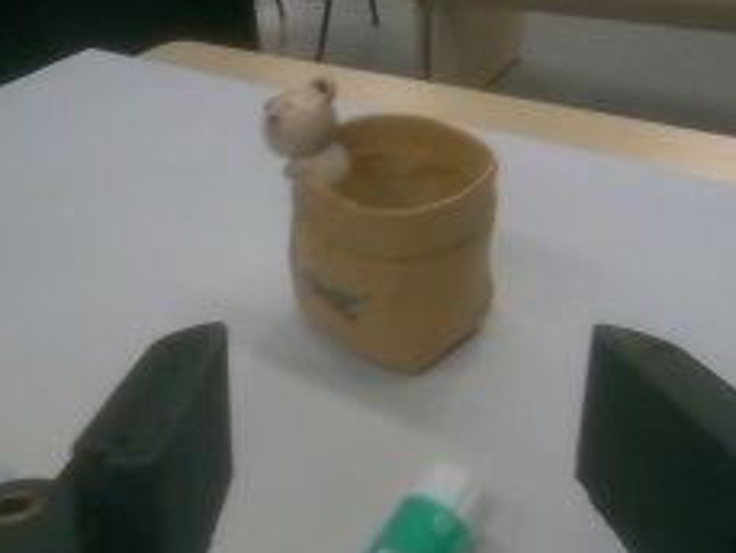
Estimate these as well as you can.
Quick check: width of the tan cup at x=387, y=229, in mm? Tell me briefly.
To grasp the tan cup at x=387, y=229, the gripper must open about 73 mm.

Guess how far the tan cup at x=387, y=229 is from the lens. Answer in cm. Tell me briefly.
The distance between the lens and the tan cup at x=387, y=229 is 23.8 cm.

